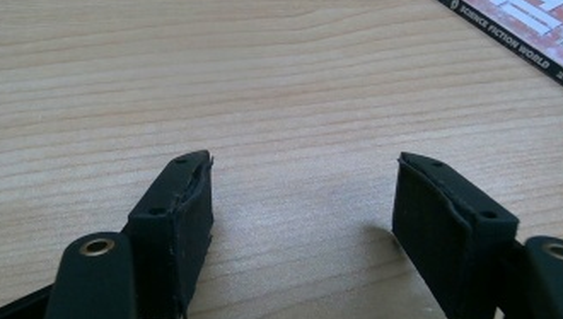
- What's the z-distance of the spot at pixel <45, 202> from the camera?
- 10.9 cm.
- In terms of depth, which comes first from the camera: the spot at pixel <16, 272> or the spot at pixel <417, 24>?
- The spot at pixel <16, 272>.
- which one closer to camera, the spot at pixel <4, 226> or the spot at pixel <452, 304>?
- The spot at pixel <452, 304>.
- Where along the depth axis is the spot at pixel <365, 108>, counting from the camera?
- 14.0 cm.
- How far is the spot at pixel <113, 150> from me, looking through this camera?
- 12.1 cm.
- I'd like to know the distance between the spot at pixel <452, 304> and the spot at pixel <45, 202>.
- 11.2 cm.
